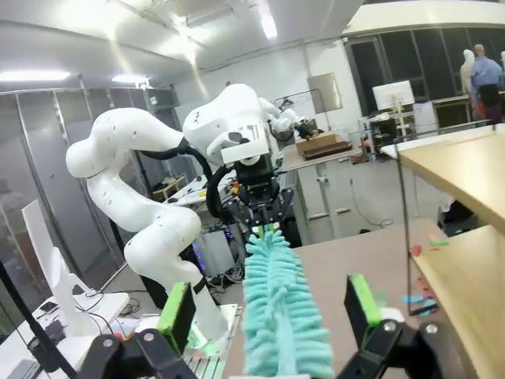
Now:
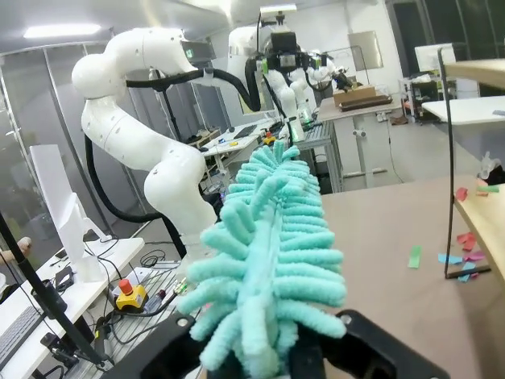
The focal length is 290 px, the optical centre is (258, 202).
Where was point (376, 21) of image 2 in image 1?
[334, 63]
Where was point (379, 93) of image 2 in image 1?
[340, 138]
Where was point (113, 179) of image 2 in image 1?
[83, 228]
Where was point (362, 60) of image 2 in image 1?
[322, 102]
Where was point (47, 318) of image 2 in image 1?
[44, 372]
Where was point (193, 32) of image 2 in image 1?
[158, 79]
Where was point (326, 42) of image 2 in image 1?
[286, 85]
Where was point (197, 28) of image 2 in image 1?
[162, 75]
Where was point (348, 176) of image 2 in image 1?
[313, 217]
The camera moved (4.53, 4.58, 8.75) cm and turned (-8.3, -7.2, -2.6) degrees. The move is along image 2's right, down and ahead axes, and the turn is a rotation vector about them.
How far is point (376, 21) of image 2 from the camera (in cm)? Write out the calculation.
Match in image 1: (334, 63)
Lens distortion: too large to triangulate
Estimated depth: about 503.6 cm
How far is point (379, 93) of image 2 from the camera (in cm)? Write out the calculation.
Match in image 1: (340, 138)
Lens distortion: too large to triangulate
Estimated depth: about 201.1 cm
